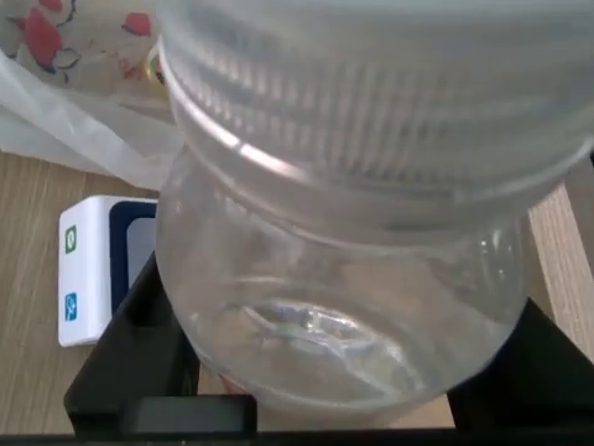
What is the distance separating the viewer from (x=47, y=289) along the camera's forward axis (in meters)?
0.28

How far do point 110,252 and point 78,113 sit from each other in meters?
0.10

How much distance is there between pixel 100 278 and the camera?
26.0cm

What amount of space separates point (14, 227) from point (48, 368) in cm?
10.5

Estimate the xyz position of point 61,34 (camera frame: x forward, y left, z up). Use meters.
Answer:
(0.323, 0.198, 0.159)

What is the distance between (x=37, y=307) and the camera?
0.28 m

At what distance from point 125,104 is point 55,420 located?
260 millimetres

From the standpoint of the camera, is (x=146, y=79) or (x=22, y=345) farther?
(x=146, y=79)

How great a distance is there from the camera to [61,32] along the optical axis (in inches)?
12.72

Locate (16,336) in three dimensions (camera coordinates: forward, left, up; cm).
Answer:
(26.3, 19.2, -7.8)

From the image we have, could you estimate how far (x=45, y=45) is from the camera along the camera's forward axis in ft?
1.02

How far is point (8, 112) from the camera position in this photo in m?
0.25

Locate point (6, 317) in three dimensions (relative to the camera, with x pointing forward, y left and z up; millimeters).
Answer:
(262, 199, -65)

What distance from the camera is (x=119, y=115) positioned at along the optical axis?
12.94 inches

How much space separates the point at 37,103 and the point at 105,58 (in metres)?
0.12

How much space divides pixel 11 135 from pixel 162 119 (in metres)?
0.13

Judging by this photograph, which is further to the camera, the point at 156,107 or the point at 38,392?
the point at 156,107

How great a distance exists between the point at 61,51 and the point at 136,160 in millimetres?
122

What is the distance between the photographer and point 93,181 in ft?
1.07

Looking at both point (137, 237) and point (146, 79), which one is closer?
point (137, 237)

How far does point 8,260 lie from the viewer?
27.2 centimetres
